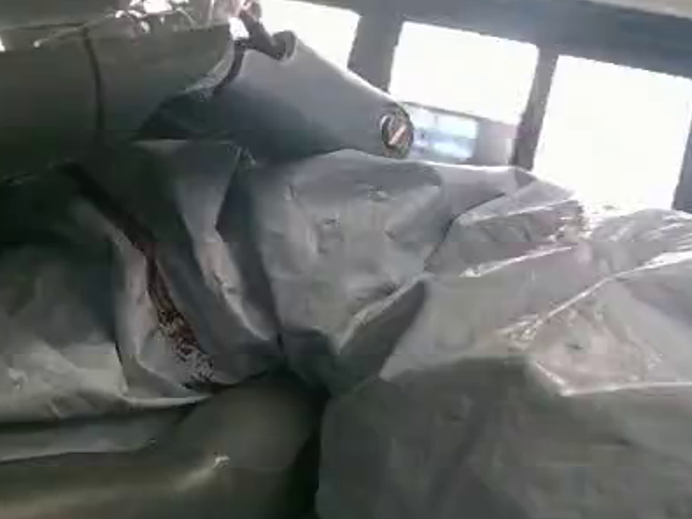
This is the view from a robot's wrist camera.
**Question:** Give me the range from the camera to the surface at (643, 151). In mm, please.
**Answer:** 1992 mm from the camera.

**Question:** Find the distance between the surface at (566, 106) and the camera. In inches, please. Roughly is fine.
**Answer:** Looks like 79 in.

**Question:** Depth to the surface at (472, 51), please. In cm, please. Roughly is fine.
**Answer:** I'd estimate 204 cm.

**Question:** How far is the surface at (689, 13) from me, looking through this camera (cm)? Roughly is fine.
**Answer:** It's 199 cm away.

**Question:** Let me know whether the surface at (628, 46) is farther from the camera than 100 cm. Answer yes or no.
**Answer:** yes

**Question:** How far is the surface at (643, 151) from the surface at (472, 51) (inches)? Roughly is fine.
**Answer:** Somewhere around 21 in.

